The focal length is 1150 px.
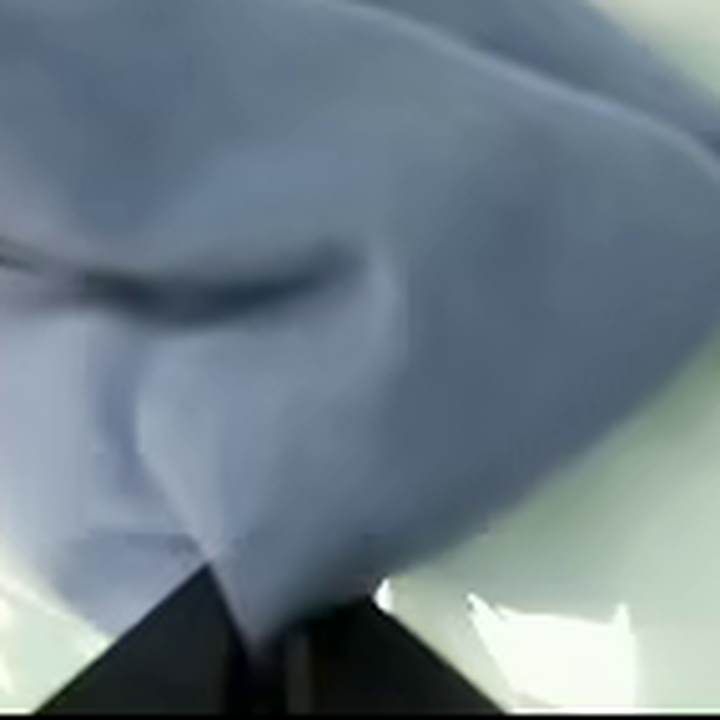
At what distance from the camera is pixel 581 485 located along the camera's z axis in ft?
0.569

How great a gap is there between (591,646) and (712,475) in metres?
0.038

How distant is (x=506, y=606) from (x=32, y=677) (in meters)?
0.182

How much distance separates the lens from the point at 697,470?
160mm

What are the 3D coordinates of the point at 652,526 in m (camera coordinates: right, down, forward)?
(0.041, 0.023, 0.167)

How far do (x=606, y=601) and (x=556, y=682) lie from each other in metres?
0.020

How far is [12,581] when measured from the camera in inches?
12.22

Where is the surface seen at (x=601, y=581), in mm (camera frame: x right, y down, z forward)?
(36, 33, 176)

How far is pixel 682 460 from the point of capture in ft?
0.528

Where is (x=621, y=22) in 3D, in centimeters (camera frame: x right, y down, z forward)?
(3.2, -4.2, 14.6)

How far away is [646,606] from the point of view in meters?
0.172

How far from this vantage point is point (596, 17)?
0.485 ft

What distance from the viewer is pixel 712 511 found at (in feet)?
0.526

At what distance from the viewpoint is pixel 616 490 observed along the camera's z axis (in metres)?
0.170

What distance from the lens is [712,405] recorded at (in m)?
0.156
